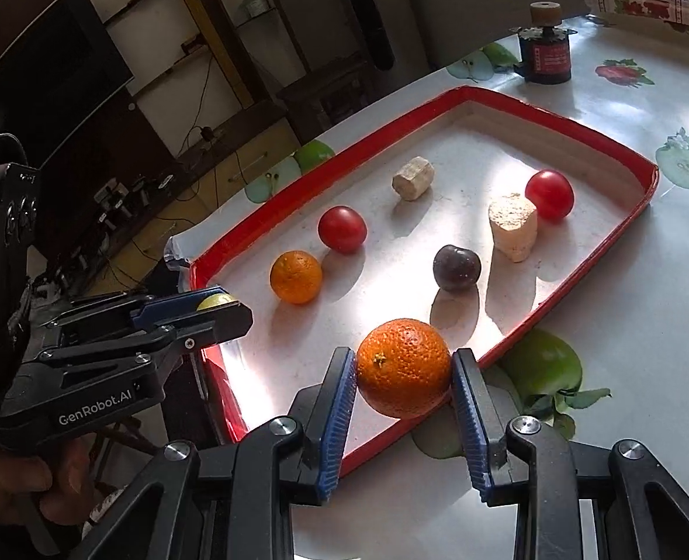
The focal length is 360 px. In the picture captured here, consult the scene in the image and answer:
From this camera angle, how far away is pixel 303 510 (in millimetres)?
165

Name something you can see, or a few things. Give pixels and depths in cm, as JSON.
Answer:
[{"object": "dark plum", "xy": [456, 266], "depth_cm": 18.8}, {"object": "fruit-print cloth", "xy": [684, 272], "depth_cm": 14.3}, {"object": "red-rimmed white tray", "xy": [566, 125], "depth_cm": 21.6}]

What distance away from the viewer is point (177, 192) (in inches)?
62.59

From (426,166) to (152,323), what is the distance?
0.21 metres

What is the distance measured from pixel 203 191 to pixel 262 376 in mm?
1626

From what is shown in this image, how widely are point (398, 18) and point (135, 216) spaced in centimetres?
172.4

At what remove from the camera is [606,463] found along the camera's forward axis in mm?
60

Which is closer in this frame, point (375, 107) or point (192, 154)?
point (375, 107)

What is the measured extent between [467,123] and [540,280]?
18.5 centimetres

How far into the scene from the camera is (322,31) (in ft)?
5.47

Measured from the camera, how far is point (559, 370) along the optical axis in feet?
0.51

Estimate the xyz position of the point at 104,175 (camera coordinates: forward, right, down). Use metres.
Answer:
(1.676, -1.408, -0.568)

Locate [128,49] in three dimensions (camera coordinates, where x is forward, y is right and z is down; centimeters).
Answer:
(136.2, -120.9, -117.1)

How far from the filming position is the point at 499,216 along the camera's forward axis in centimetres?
18.6

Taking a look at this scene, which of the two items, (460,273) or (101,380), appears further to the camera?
(460,273)

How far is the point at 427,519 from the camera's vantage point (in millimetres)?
140

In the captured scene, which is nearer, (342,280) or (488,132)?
(342,280)

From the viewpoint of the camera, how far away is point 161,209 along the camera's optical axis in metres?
1.58
